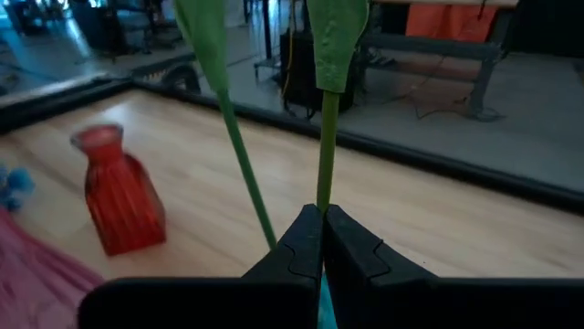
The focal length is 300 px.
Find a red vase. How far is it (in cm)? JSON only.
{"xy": [124, 205], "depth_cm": 24.7}
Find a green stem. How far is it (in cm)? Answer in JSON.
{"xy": [329, 96], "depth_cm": 9.3}
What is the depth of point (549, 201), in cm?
31.4
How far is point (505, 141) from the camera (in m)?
2.04
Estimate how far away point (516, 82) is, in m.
2.97
